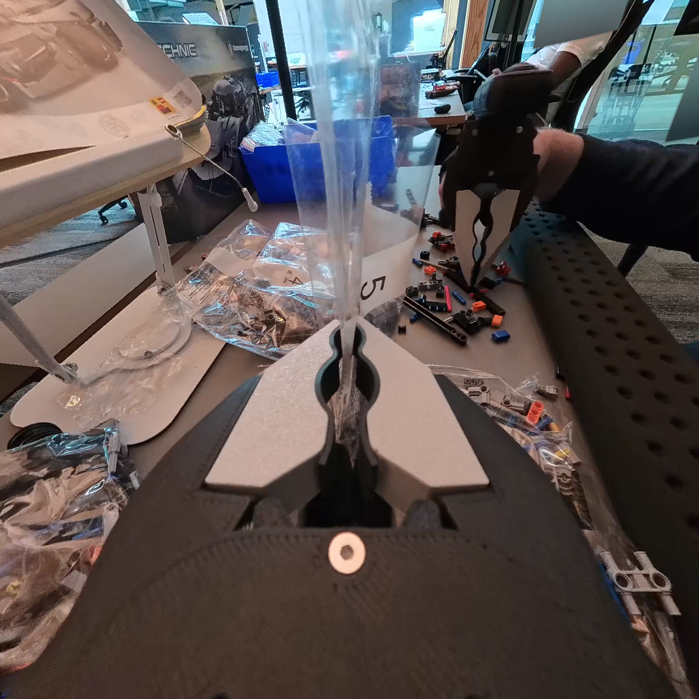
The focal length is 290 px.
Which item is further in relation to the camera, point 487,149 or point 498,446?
point 487,149

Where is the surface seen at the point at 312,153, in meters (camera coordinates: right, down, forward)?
(-0.015, -0.078, 0.117)

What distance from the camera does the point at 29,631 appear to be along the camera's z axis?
0.144 m

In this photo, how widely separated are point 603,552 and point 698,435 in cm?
11.2

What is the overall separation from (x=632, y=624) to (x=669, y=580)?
0.102 ft

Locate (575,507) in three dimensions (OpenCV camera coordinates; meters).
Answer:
(0.137, 0.096, 0.178)

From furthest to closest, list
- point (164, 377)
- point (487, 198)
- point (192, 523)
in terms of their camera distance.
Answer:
point (487, 198) → point (164, 377) → point (192, 523)

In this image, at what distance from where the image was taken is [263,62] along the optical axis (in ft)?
15.156

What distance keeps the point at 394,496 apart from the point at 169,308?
1.201 ft

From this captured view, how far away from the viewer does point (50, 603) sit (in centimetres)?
15.3

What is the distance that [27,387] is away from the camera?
1.003ft

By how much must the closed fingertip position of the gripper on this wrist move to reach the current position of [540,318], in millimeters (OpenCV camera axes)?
(198, -17, 153)

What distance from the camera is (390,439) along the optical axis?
0.242ft

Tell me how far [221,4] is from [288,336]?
6835 millimetres

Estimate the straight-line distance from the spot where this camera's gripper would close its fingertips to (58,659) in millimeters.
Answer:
132

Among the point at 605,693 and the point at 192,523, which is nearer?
the point at 605,693

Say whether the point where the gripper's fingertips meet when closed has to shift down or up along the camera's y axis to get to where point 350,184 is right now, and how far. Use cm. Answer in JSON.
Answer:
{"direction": "up", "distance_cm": 3.7}

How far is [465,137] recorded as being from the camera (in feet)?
0.972

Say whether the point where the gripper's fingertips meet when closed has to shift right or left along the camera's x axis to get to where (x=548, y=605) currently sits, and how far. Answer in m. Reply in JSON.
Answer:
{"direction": "right", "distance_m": 0.029}

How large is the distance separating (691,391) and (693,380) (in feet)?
0.045

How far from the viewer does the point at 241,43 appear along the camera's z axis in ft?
1.906

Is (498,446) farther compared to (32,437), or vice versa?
(32,437)

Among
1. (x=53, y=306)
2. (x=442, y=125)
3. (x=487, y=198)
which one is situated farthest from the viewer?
(x=442, y=125)

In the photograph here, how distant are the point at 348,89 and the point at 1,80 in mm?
261

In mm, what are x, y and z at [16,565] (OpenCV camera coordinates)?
(-187, 121, 164)

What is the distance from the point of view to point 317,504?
19.4 centimetres

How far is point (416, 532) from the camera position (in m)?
0.052
